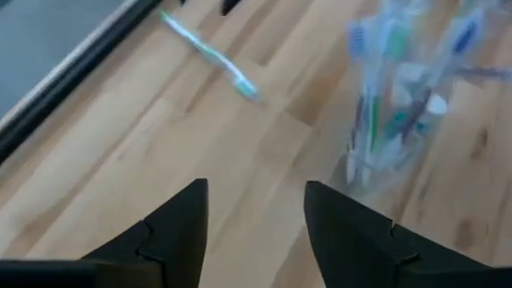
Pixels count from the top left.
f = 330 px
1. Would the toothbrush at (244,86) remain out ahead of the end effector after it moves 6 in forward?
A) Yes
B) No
A
